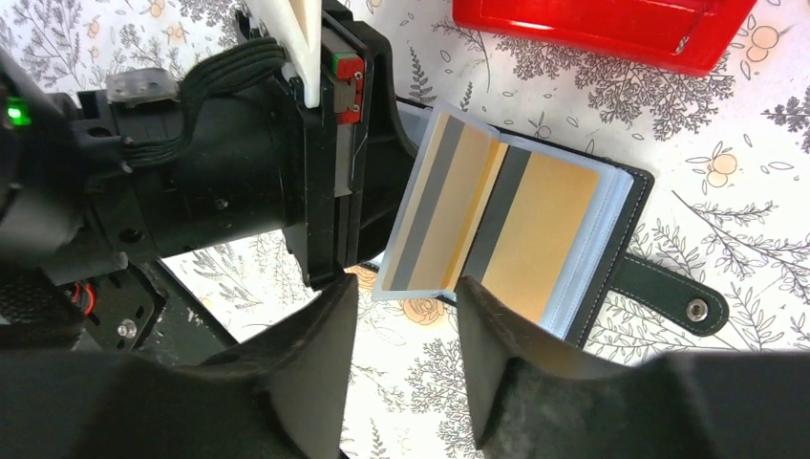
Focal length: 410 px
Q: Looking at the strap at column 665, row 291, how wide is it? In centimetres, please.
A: 2.1 cm
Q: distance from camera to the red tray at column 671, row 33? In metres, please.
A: It's 0.169 m away.
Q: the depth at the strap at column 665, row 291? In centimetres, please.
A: It's about 20.3 cm away.
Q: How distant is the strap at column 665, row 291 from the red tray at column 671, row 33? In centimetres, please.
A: Looks like 11.8 cm.
